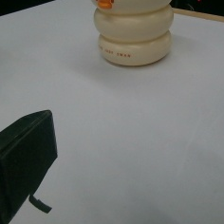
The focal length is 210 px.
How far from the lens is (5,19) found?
470mm

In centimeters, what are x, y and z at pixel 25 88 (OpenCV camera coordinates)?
(-10.2, -2.8, 26.1)

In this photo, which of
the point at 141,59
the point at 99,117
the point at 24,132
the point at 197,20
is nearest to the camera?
the point at 24,132

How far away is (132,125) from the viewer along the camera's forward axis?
0.192 m

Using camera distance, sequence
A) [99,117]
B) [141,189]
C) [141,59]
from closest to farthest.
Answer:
1. [141,189]
2. [99,117]
3. [141,59]

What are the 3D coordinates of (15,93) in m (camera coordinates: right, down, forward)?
(-0.110, -0.021, 0.255)

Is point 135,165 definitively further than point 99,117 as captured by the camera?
No

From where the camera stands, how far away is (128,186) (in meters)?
0.148

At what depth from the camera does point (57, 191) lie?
15.4 centimetres

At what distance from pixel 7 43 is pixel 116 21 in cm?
22.9

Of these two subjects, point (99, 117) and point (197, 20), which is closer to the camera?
point (99, 117)

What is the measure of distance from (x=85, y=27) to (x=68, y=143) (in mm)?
282

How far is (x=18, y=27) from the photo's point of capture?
1.406 ft

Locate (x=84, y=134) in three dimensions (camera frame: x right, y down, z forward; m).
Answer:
(-0.025, 0.020, 0.192)

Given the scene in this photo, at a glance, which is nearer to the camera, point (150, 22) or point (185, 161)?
point (185, 161)

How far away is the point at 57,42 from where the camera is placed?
357mm

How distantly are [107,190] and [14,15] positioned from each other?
0.479 meters

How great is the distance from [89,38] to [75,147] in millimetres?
234

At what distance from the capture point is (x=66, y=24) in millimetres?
419

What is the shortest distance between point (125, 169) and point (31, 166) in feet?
0.316

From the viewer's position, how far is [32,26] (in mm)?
426

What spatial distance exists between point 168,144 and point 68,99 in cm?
12.2

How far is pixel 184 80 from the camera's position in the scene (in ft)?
0.775
